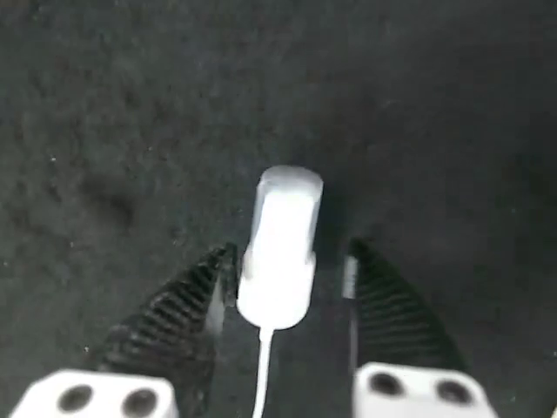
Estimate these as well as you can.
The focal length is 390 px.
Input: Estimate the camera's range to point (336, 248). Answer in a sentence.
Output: Point (336, 248) sits about 5.1 inches away.
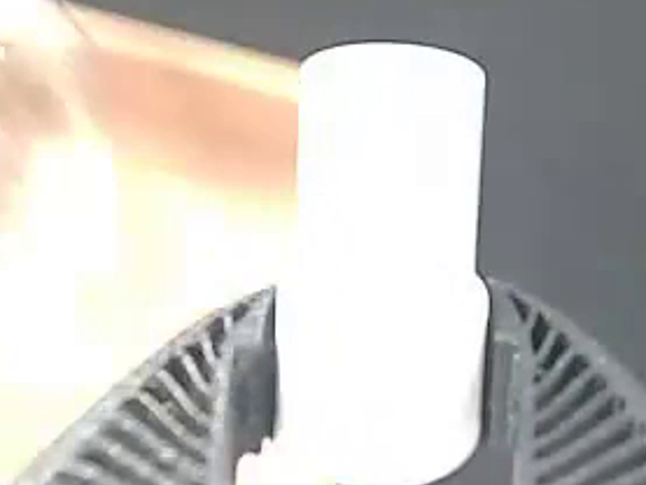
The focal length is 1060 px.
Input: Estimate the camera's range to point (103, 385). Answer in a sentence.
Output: Point (103, 385) sits about 14.1 inches away.
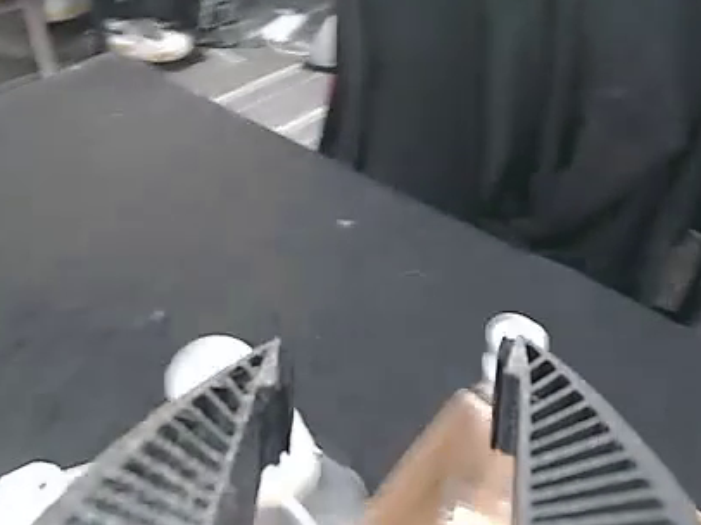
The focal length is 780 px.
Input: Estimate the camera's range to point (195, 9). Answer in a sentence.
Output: Point (195, 9) sits about 85.6 inches away.
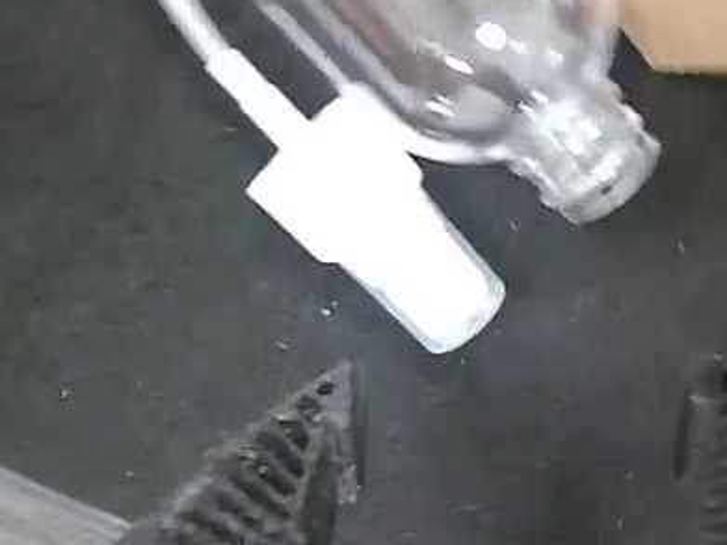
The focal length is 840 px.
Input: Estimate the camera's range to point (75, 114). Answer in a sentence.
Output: Point (75, 114) sits about 5.5 inches away.
